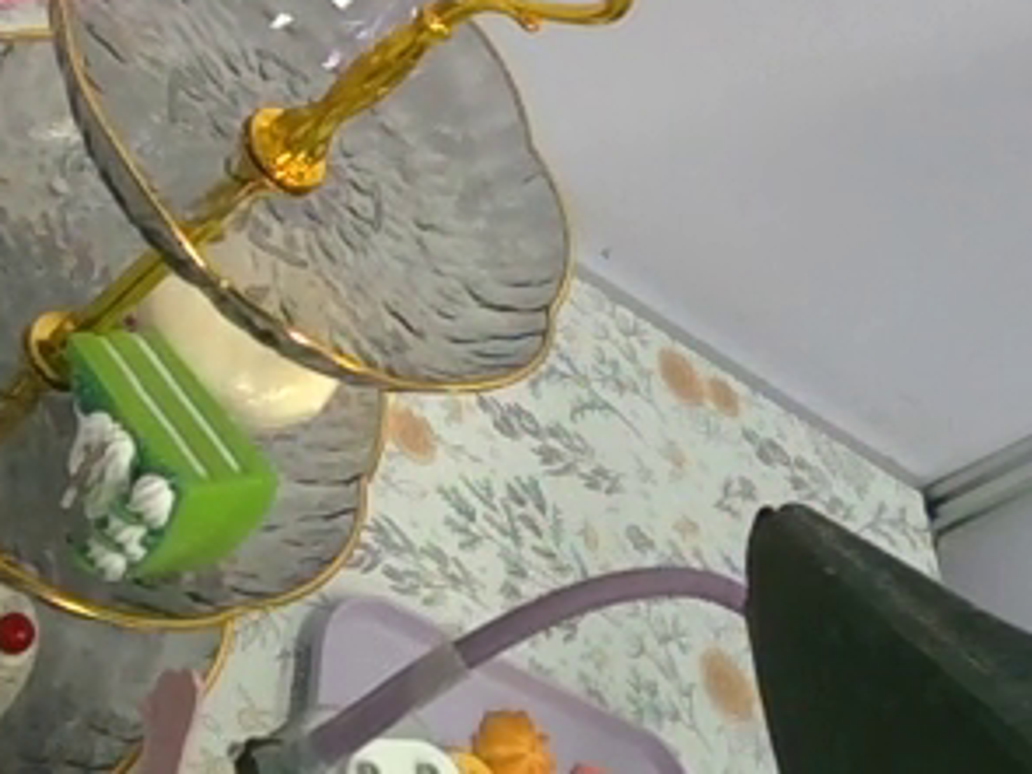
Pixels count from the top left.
- If the two vertical halves of the frame changed places, would the green cake at column 169, row 471 be found to the left of the centre line?
= no
- Suppose a toy car drives from the green cake at column 169, row 471 straight to the photo's left side. Does it have to cross the middle of the photo?
= no
